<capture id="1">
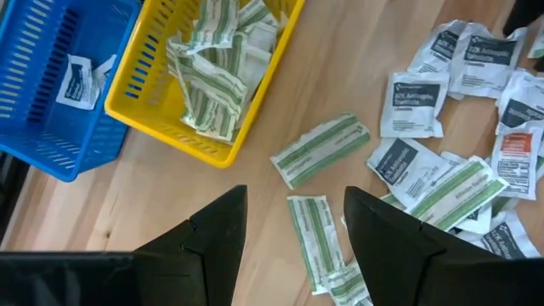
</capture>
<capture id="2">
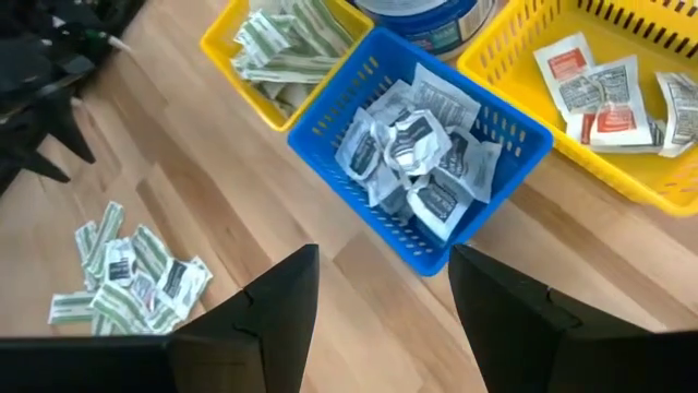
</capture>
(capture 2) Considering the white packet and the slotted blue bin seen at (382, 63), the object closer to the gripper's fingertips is the white packet.
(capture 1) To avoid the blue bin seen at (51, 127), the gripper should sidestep right.
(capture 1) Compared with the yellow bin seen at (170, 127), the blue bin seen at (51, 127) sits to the left in the photo.
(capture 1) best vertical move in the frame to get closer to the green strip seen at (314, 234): down
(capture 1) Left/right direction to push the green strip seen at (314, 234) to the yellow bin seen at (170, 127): left.
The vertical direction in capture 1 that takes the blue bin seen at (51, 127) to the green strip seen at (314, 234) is down.
